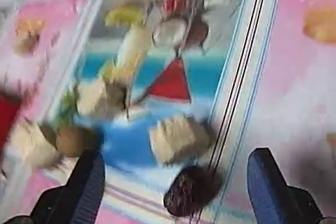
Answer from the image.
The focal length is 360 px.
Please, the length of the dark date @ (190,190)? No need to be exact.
about 3 cm

